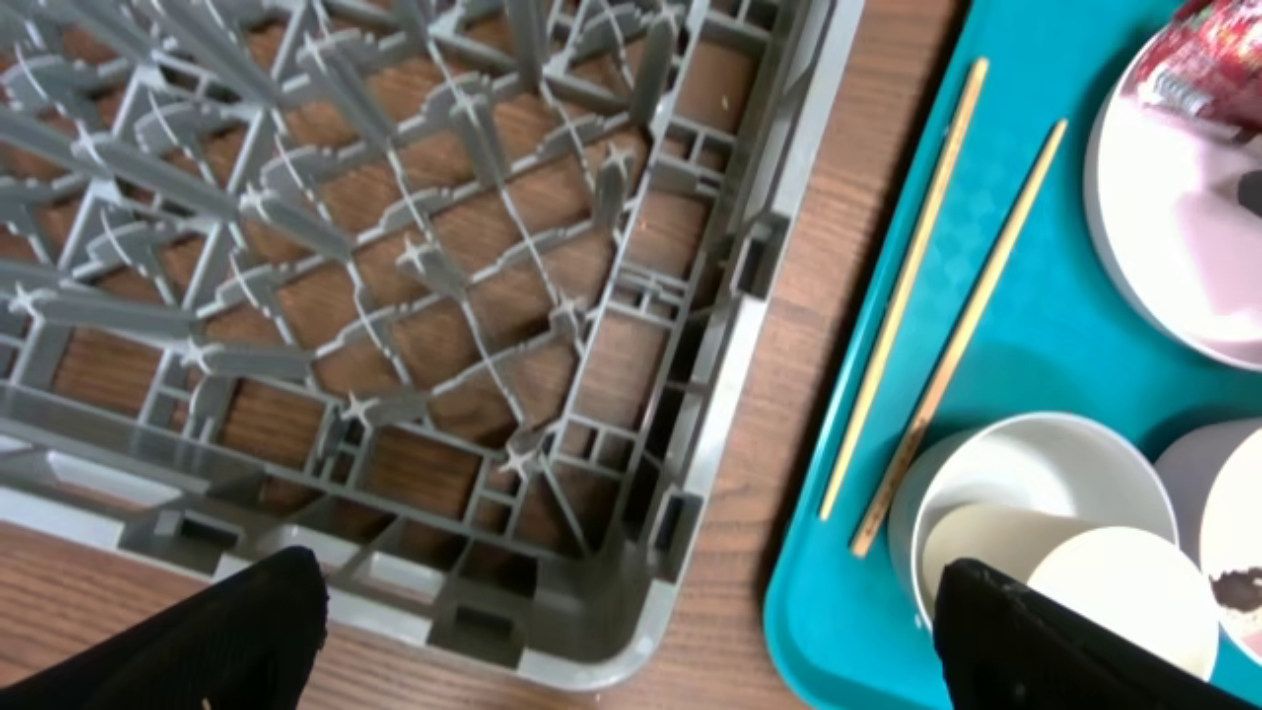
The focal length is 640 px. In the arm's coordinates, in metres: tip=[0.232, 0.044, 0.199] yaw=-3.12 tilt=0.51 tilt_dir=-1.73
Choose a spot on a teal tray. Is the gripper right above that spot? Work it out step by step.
Teal tray: pixel (1067, 354)
Spot straight below the gripper: (586, 453)
Offset right in the picture ≈ 0.242 m
Offset up in the picture ≈ 0.048 m
Picture right, in the arm's axes = (cos(yaw), sin(yaw)) = (cos(-3.12), sin(-3.12)) = (-1.000, -0.022)
Picture up, in the arm's axes = (-sin(yaw), cos(yaw)) = (0.022, -1.000)
Move = offset right × picture right + offset up × picture up = 0.242 × (-1.000, -0.022) + 0.048 × (0.022, -1.000) = (-0.241, -0.053) m
New position = tip + move = (0.232, 0.044) + (-0.241, -0.053) = (-0.009, -0.009) m
Distance to move = √((-0.241)² + (-0.053)²) = 0.247 m
Lined up (within 0.02 m)? 0.247 ≥ 0.02, so no
